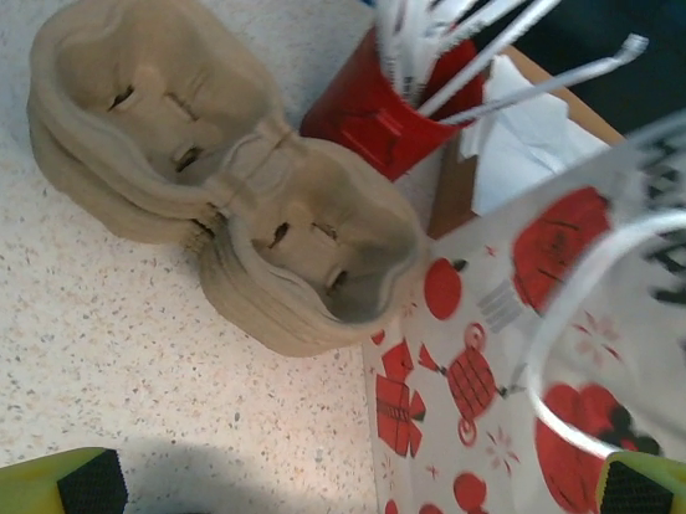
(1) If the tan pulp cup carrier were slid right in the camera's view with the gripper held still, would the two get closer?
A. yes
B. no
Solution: A
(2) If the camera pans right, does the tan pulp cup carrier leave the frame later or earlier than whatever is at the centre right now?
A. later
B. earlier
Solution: B
